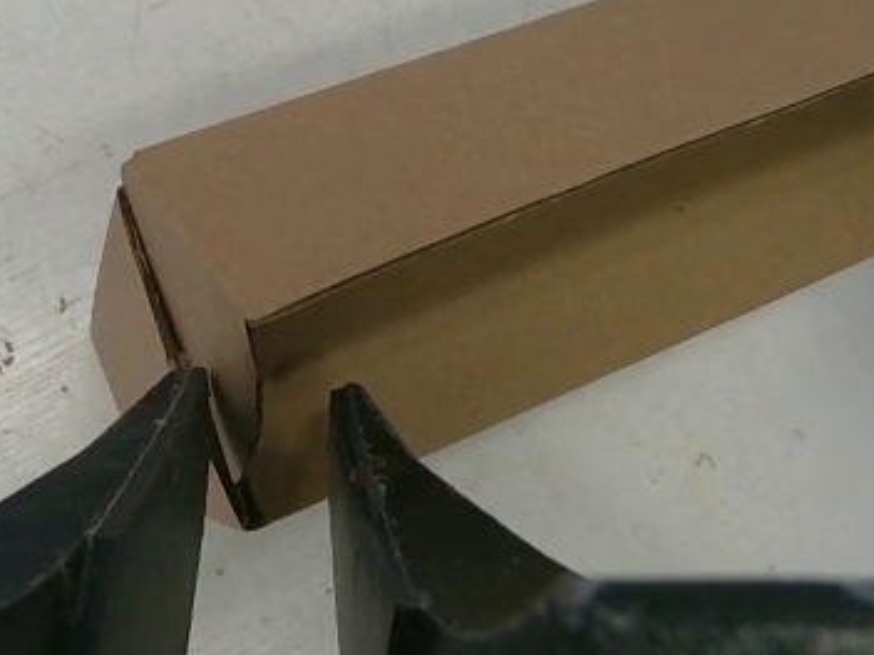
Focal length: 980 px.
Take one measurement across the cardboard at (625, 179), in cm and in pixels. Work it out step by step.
Physical size ≈ 6.7 cm
Opposite edges: (569, 11), (679, 340)
Apparent size = √((679 − 569)² + (340 − 11)²) = 347 px
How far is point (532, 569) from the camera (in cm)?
7.9
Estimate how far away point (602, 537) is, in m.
0.361
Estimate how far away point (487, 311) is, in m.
0.165
